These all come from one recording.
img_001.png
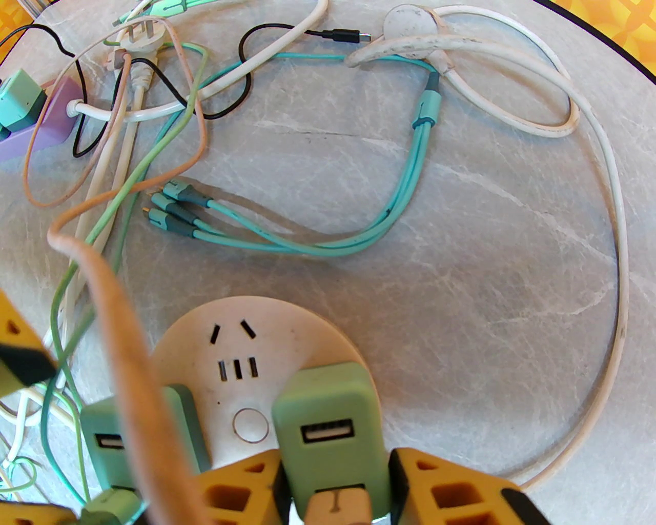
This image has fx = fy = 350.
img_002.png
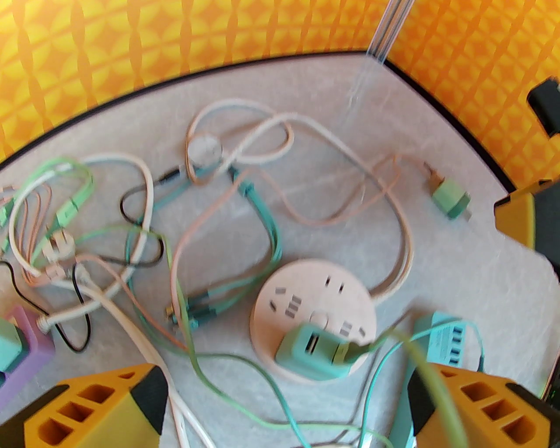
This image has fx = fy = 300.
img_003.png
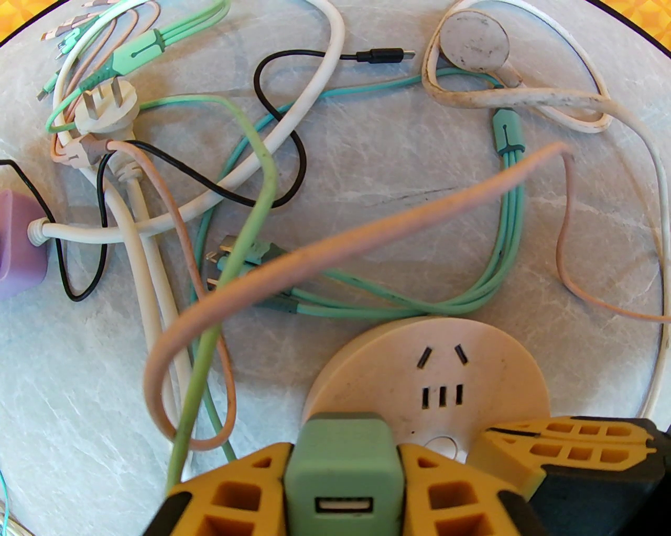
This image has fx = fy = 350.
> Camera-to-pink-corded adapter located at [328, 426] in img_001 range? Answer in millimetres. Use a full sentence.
The pink-corded adapter located at [328, 426] in img_001 sits 76 mm from the camera.
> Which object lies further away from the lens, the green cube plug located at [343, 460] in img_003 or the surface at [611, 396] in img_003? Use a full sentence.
Between the green cube plug located at [343, 460] in img_003 and the surface at [611, 396] in img_003, the object deeper in the scene is the surface at [611, 396] in img_003.
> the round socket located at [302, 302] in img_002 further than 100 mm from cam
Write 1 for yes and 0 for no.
1
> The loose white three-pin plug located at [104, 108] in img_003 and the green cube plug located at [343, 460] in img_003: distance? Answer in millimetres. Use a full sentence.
Taking depth into account, the loose white three-pin plug located at [104, 108] in img_003 and the green cube plug located at [343, 460] in img_003 are 161 mm apart.
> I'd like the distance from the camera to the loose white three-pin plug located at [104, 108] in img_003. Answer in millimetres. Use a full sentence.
From where the picture was taken, the loose white three-pin plug located at [104, 108] in img_003 is about 114 mm away.
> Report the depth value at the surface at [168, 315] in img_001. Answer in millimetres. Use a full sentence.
Along the camera's viewing axis, the surface at [168, 315] in img_001 is 155 mm out.
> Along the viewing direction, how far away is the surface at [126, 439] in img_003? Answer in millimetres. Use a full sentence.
The scene depth at the surface at [126, 439] in img_003 is 133 mm.
